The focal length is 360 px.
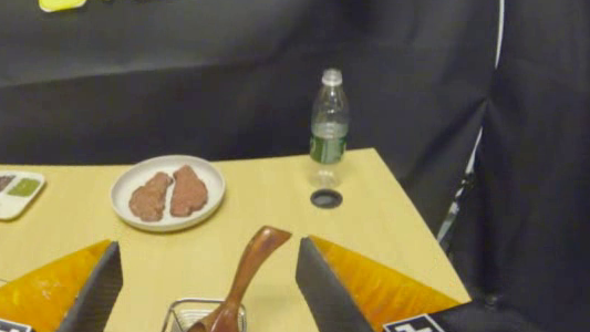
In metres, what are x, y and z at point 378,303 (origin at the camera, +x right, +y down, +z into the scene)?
(0.028, 0.049, 0.102)

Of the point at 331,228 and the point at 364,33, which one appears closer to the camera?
the point at 331,228

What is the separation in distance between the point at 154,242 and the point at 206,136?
1.138ft

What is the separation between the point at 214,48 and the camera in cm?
66.8

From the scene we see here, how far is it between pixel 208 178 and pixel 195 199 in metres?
0.064

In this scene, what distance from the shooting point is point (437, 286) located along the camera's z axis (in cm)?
41.6

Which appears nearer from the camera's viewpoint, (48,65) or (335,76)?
(335,76)

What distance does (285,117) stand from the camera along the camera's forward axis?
0.784 metres

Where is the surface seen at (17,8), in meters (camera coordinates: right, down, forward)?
(-0.575, -0.367, 0.507)

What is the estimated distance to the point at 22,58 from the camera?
1.861 feet

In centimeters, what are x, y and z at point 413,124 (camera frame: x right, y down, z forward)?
(30.6, -10.6, 86.8)

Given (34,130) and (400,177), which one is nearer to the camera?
(34,130)

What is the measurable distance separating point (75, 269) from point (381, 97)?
0.789 meters

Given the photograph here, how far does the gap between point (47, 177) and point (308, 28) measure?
657 mm

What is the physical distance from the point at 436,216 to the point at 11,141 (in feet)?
4.038

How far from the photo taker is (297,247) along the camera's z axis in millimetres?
492

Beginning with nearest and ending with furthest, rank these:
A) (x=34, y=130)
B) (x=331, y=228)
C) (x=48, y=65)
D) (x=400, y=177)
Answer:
(x=331, y=228) → (x=48, y=65) → (x=34, y=130) → (x=400, y=177)

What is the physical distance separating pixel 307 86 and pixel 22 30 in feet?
2.132

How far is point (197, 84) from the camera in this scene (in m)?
0.699

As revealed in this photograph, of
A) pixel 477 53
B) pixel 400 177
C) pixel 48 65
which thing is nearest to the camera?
pixel 48 65

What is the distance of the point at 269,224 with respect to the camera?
536 mm

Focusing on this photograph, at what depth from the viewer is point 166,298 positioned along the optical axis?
0.405 meters

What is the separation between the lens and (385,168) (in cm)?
66.1
